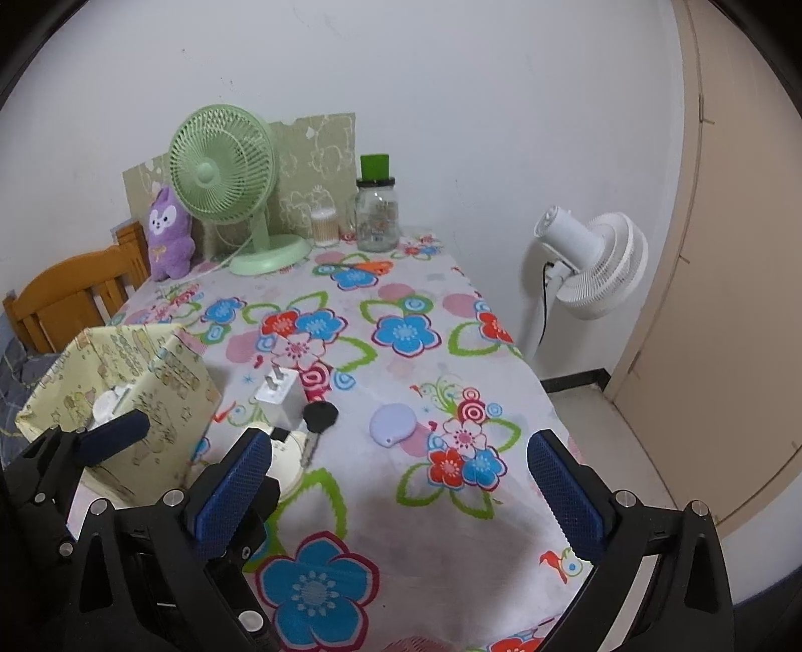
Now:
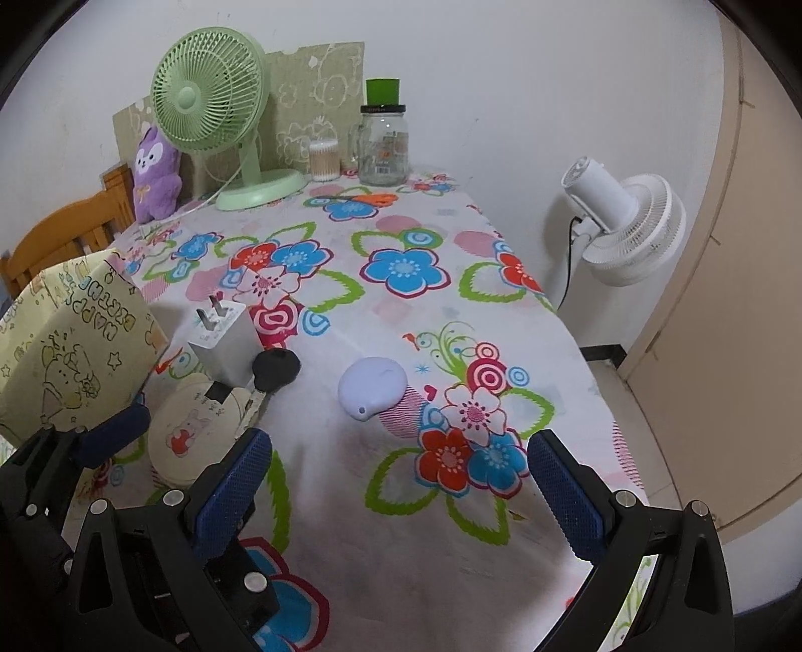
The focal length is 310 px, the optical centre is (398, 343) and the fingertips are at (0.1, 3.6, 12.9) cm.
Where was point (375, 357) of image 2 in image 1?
[392, 404]
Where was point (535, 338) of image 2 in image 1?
[506, 381]
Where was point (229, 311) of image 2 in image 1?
[285, 376]
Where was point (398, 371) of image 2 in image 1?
[409, 412]
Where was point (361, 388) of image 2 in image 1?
[386, 426]
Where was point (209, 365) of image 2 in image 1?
[270, 415]
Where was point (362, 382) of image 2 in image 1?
[386, 422]
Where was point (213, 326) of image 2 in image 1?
[276, 387]
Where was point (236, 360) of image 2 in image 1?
[291, 411]
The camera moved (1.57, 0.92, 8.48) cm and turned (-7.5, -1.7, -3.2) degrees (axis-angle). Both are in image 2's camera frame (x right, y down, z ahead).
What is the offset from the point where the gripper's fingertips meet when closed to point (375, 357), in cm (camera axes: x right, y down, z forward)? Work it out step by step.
Match in image 1: (392, 404)
Lens distortion: small
With the camera's turn undone = (392, 404) rotated by (7.5, 1.7, 3.2) degrees = (399, 363)
Disparity in x = 399 - 375 = 24 px
Pixels from centre = 399 - 398 = 1 px
Depth = (focal length * move right - pixels from centre * move ahead) / disparity = (310 * 1.57 - 1 * 8.48) / 24 = (486.7 - 8.48) / 24 = 478.22 / 24 = 19.9 cm
Right of the camera = (x - centre x) * depth / focal length = (375 - 398) * 19.9 / 310 = -1.5 cm
Down from the camera = (y - centre y) * depth / focal length = (357 - 343) * 19.9 / 310 = 0.9 cm
Offset = (right, down, depth) - fingertips = (-1.5, 0.9, 19.9) - (0.1, 3.6, 12.9) = (-1.6, -2.7, 7.0) cm
Would the fingertips close on that exact spot? no
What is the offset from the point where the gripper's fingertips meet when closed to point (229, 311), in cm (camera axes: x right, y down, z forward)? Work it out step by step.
Match in image 1: (285, 376)
Lens distortion: too large to triangulate
Estimated depth ~ 17.2 cm
Right of the camera ~ -10.5 cm
Down from the camera ~ -2.0 cm
Offset = (right, down, depth) - fingertips = (-10.5, -2.0, 17.2) - (0.1, 3.6, 12.9) = (-10.6, -5.6, 4.3) cm
Would the fingertips close on that exact spot? no
